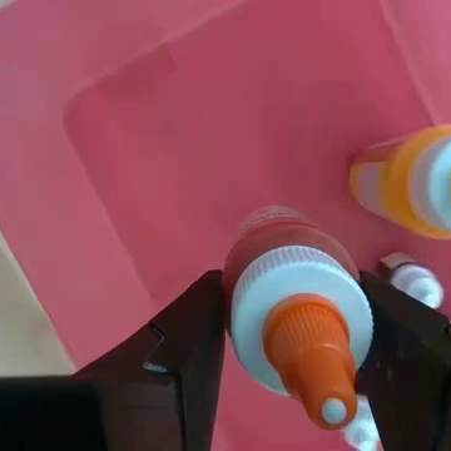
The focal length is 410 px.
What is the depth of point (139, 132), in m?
0.20
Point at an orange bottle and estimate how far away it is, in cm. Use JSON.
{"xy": [301, 315], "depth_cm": 7.6}
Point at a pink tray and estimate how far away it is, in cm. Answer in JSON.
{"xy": [145, 117], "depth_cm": 20.2}
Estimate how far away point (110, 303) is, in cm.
21.6
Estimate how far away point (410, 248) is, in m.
0.20
